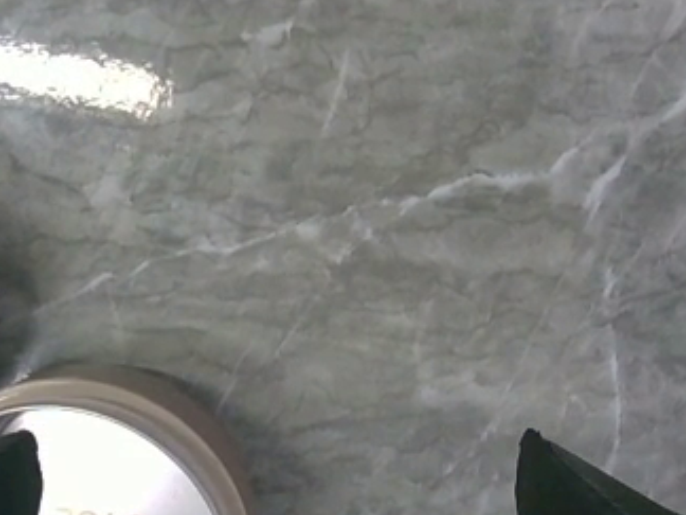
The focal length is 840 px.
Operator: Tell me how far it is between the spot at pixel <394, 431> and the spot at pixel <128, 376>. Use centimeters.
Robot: approximately 9.6 centimeters
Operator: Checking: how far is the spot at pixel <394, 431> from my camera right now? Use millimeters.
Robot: approximately 297 millimeters
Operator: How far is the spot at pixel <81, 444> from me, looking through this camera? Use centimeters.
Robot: approximately 28.7 centimeters
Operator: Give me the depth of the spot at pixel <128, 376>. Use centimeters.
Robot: approximately 27.7 centimeters
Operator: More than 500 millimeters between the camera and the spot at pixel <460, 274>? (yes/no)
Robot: no
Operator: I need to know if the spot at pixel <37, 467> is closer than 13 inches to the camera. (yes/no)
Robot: yes
